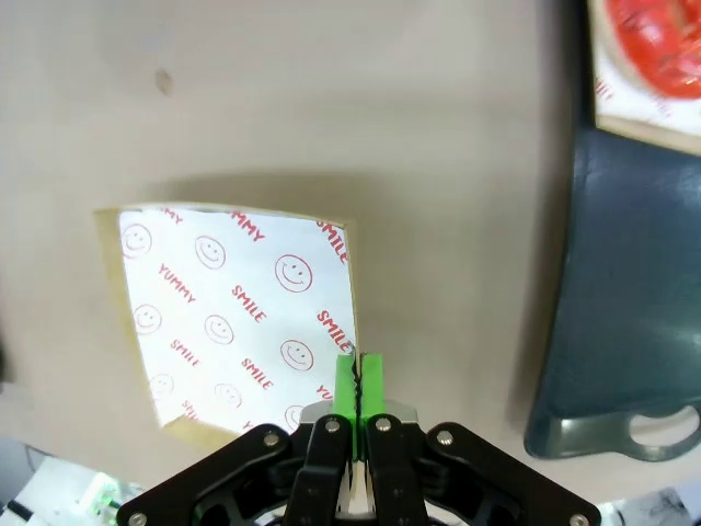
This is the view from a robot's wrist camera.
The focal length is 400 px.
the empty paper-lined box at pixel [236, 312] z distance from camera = 164 mm
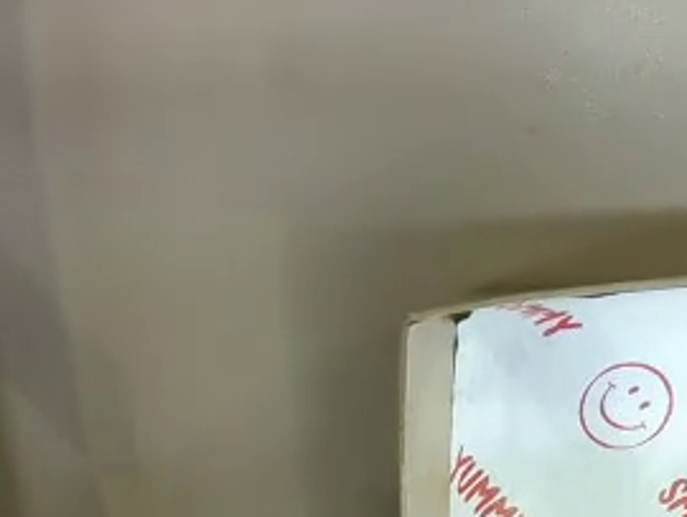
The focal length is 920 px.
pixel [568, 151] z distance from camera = 155 mm
